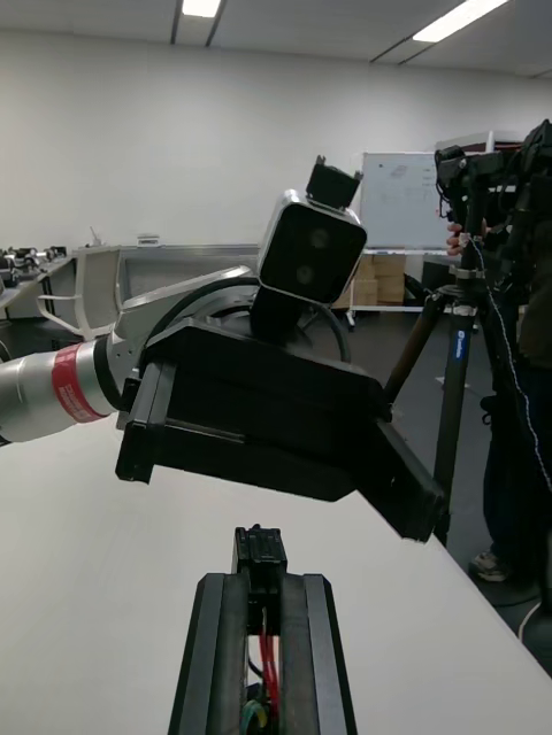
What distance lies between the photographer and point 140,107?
4219mm

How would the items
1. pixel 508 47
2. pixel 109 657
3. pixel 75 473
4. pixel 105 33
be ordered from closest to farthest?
pixel 109 657 → pixel 75 473 → pixel 105 33 → pixel 508 47

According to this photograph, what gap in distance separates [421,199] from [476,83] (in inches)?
72.63

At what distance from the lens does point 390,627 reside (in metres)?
0.518

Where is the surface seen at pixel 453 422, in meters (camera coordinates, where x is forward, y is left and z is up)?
(0.936, -0.382, -0.111)

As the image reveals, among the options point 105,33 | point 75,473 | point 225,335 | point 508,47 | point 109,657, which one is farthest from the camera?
point 508,47

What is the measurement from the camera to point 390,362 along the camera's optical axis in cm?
374.7

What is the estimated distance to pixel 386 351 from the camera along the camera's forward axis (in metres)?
4.007

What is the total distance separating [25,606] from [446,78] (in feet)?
19.572

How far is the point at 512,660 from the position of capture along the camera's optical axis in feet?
1.579

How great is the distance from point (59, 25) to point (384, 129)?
3.206 m

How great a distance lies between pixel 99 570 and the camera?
23.47 inches

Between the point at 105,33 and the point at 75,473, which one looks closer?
the point at 75,473

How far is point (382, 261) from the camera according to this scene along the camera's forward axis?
15.609ft

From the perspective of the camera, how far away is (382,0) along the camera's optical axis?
3.625 meters

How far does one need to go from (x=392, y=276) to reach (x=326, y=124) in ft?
5.598

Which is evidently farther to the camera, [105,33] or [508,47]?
[508,47]

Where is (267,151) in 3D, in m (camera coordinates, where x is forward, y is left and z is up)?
(4.551, 0.023, 2.207)

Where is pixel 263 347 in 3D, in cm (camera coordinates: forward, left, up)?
(20.0, 0.3, 0.9)

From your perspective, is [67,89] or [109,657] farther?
[67,89]

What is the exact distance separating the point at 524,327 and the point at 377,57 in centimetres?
495.7

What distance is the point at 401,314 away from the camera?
531.6cm

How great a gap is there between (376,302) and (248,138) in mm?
2124
